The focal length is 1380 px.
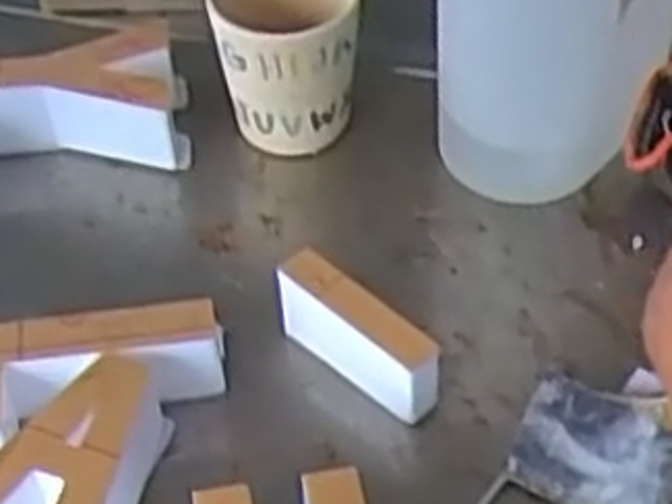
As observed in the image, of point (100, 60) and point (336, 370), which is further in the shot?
point (100, 60)

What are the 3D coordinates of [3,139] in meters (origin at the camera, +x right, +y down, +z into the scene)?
(-0.176, -0.059, 0.737)

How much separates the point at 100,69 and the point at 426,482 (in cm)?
28.1

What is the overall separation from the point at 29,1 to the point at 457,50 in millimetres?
307

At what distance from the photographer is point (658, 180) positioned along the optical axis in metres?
0.680

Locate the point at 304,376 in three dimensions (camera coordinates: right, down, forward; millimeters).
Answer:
(-14, 58, 635)

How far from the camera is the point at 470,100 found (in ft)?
2.178

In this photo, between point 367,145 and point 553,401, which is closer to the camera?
point 553,401

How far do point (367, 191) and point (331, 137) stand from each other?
0.035 metres

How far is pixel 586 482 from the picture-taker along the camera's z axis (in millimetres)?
575

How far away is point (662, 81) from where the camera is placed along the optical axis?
0.699 metres

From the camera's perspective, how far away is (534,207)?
2.277 feet

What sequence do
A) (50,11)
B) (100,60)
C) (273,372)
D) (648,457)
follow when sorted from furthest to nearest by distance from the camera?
(50,11), (100,60), (273,372), (648,457)

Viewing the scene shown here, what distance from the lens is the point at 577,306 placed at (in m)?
0.648

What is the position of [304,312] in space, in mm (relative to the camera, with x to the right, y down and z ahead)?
(-14, 28, 623)

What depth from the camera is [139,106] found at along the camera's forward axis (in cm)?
70.8

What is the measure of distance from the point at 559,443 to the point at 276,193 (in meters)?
0.215

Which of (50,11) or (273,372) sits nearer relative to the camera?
(273,372)

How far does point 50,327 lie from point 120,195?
0.149 metres

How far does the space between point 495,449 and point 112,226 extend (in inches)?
9.55

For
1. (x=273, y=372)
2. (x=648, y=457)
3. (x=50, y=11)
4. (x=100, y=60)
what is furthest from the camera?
(x=50, y=11)

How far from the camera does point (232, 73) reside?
0.702 m

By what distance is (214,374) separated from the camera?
1.998 ft
